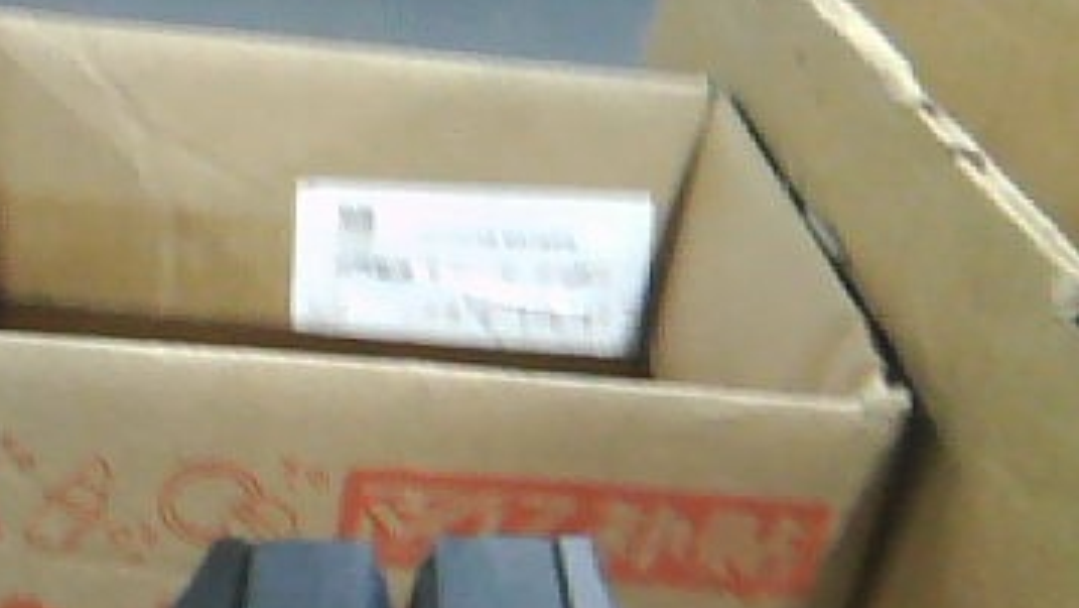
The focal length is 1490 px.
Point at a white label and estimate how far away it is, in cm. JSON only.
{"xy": [473, 264], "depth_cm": 40.3}
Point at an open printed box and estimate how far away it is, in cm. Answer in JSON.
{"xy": [46, 555], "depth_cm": 27.1}
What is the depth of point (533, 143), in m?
0.397
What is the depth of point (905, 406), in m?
0.271
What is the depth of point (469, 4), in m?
0.865
